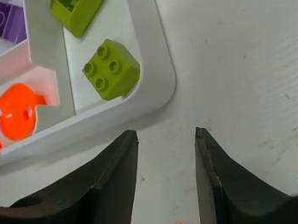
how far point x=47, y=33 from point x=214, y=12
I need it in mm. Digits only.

137

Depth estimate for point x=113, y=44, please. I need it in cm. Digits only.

24.1

